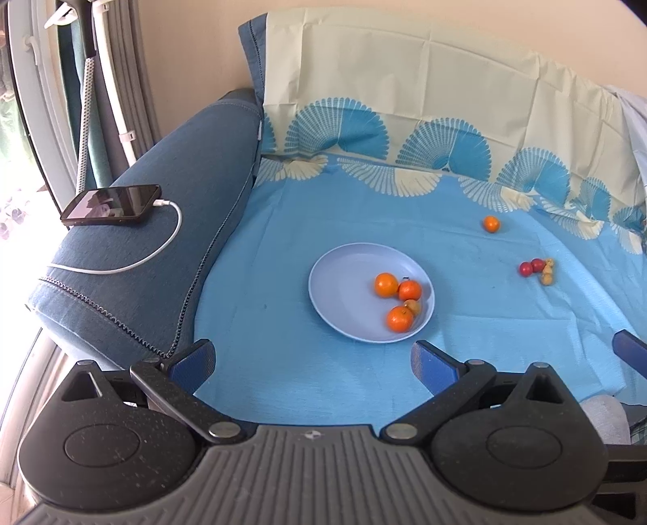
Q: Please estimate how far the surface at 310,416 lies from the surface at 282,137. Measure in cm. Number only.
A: 61.8
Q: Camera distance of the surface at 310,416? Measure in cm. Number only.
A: 33.6
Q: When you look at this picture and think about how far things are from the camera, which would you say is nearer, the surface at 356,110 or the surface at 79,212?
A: surface at 79,212
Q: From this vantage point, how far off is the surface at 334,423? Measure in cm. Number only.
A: 33.0
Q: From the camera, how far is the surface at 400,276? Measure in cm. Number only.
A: 48.5
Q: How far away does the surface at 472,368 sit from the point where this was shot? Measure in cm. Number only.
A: 9.0
